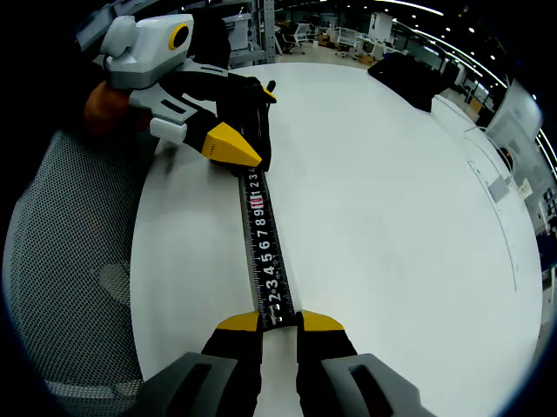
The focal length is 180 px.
The distance from the camera to the tape measure is 12 cm.
